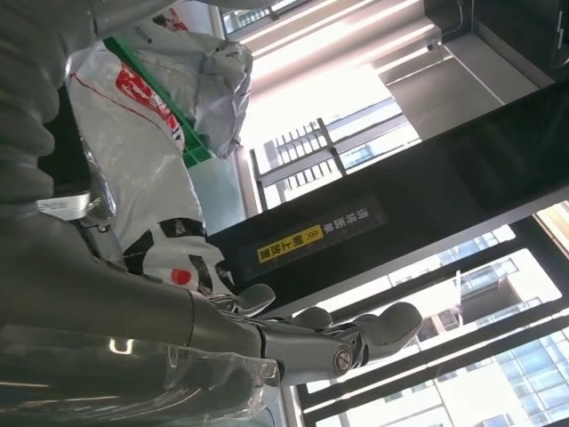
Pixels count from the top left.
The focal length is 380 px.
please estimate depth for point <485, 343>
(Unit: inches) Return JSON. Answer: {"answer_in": 104.7}
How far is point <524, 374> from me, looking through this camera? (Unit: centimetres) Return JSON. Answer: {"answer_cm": 246.4}
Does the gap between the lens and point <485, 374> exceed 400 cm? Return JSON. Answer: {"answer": false}
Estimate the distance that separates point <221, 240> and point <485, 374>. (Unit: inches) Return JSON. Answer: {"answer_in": 108.9}
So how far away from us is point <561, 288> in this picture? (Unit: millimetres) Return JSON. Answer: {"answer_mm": 2557}
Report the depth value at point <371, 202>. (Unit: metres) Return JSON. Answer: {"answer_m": 0.493}
